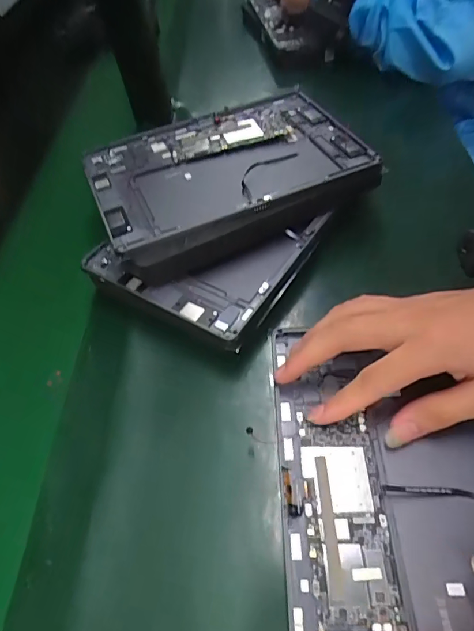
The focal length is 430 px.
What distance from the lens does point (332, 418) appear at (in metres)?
0.27

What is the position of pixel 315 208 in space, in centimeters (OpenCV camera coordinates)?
(7.0, -9.6, 38.3)

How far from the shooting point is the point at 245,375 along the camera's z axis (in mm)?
339

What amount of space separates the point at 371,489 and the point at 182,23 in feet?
3.15

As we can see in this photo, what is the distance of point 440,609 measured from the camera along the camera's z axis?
21.7 cm

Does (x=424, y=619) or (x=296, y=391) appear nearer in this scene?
(x=424, y=619)

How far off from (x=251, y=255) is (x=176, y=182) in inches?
3.97

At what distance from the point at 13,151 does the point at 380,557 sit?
1.27 meters

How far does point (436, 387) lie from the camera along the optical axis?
27.3 centimetres

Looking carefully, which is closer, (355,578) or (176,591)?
(355,578)

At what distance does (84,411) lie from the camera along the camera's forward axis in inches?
13.27

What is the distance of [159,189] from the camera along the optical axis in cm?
39.4

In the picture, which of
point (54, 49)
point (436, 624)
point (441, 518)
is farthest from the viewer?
point (54, 49)

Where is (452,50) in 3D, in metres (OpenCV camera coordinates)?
(0.236, -0.289, 0.471)

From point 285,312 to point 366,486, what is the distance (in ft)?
0.51

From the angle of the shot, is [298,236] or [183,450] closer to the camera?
[183,450]

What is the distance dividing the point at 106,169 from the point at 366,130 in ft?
1.11

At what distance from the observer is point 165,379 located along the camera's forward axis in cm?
35.0

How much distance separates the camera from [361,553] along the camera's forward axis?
9.18 inches

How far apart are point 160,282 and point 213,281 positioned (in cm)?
4.4

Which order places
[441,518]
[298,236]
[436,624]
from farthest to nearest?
1. [298,236]
2. [441,518]
3. [436,624]

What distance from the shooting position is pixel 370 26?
471mm

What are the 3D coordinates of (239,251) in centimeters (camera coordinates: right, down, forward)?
(0.2, -5.6, 37.7)
